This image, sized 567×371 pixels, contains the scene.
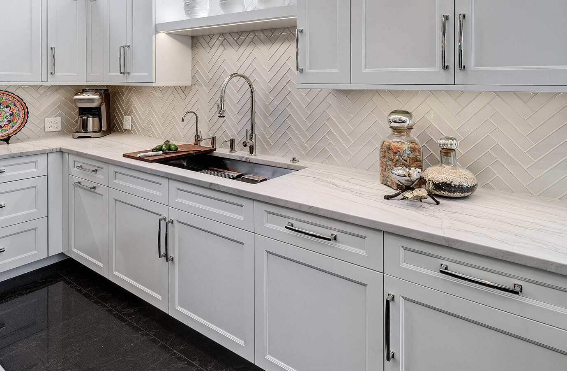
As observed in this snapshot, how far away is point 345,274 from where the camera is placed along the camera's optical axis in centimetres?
165

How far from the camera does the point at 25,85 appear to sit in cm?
342

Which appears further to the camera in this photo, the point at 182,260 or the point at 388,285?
the point at 182,260

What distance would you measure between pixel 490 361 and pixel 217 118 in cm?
231

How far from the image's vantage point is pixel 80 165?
307 centimetres

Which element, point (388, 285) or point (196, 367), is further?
point (196, 367)

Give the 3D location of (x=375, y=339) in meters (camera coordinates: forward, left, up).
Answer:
(1.59, -0.34, -0.56)

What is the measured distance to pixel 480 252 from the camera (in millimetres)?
1282

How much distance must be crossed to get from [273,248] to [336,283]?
1.11 ft

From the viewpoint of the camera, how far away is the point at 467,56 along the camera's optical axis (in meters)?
1.59

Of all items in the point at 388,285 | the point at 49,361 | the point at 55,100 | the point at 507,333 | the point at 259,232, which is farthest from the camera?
the point at 55,100

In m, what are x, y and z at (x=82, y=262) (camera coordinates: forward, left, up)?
(3.22, 1.45, -0.55)

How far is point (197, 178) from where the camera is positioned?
2.18 meters

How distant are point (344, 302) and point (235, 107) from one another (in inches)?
67.5

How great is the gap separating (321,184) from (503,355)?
1.02 meters

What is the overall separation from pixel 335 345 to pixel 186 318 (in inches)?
39.1

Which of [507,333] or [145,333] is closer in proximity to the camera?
[507,333]

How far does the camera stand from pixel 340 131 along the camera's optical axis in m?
2.41

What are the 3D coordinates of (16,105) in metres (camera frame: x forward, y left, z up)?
(3.44, 2.09, 0.63)

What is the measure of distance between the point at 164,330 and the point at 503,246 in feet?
6.41

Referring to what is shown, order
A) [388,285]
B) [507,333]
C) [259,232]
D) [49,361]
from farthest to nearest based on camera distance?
[49,361], [259,232], [388,285], [507,333]

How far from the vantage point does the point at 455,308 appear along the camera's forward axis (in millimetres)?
1373

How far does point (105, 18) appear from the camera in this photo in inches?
133
